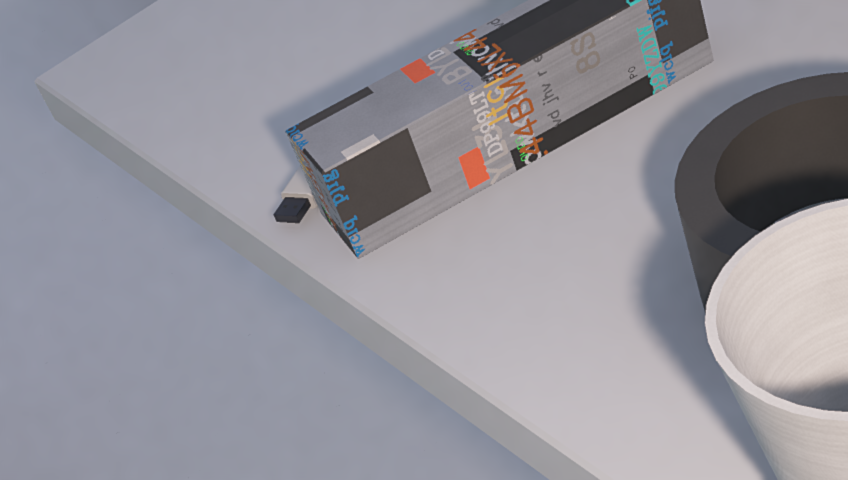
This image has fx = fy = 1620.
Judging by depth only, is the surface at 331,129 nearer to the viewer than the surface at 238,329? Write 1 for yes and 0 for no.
1
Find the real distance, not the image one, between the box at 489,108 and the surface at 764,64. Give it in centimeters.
12.3 cm.
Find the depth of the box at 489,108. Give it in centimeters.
65.5 cm.
